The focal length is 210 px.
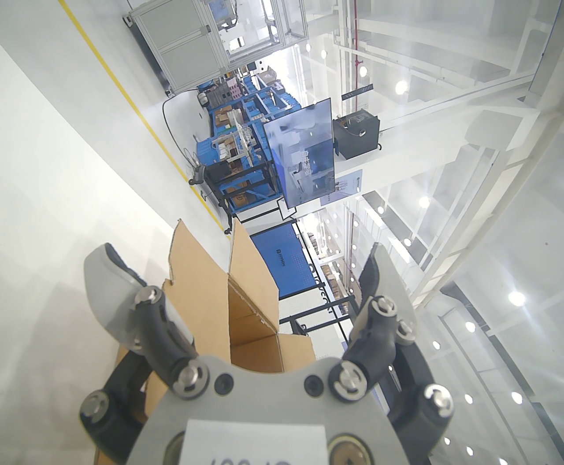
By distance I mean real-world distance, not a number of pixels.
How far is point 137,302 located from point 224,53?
11.553 ft

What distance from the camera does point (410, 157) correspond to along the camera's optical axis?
12.050ft

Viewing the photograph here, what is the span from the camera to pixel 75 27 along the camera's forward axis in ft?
4.244

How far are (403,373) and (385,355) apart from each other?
1.4 centimetres

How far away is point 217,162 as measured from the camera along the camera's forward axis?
2.789 metres

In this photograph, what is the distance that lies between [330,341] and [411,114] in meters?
3.934

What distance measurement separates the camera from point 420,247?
5063 millimetres

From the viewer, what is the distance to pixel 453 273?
4.648 m

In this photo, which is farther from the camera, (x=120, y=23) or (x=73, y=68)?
(x=120, y=23)

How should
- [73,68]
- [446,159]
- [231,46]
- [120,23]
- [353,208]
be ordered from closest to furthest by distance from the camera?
[73,68] → [120,23] → [231,46] → [446,159] → [353,208]

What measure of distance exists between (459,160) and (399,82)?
6.453 ft

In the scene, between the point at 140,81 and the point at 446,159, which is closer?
the point at 140,81

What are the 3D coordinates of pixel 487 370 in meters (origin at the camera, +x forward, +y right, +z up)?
(4.221, 4.854, -2.993)

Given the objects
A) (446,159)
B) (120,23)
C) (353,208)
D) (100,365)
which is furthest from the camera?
(353,208)

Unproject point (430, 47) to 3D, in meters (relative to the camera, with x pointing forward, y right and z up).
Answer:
(3.386, 2.842, 3.335)

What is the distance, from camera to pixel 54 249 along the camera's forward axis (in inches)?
8.71

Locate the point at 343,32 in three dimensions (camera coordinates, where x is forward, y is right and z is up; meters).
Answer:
(4.250, 1.578, 4.380)

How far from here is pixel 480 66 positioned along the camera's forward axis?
2968 millimetres

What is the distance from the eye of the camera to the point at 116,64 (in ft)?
5.664

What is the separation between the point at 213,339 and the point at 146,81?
301.1 cm

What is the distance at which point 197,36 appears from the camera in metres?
2.401

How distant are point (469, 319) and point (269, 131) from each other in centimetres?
600.9

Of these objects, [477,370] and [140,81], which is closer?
[140,81]
